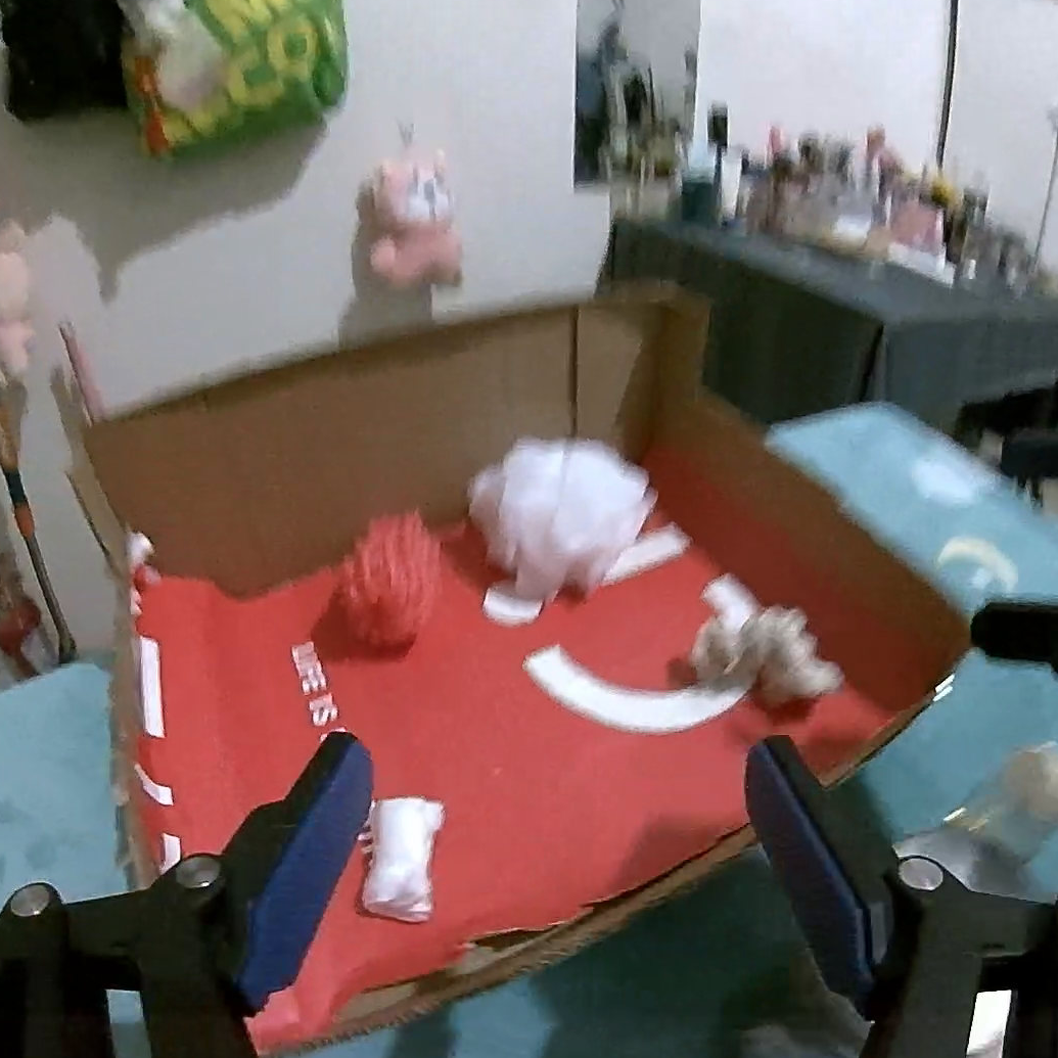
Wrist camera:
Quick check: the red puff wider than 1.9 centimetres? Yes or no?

yes

